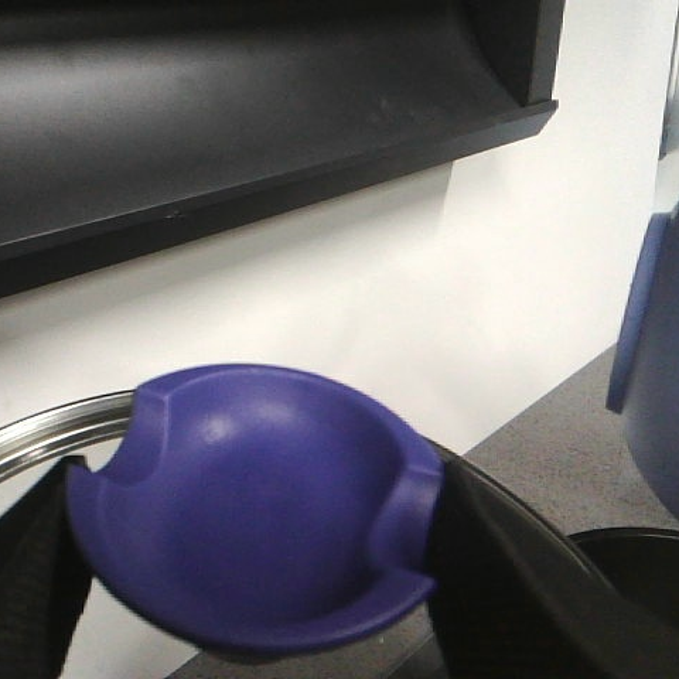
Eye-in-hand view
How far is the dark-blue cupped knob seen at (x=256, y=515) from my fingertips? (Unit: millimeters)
I'd put it at 7 millimeters.
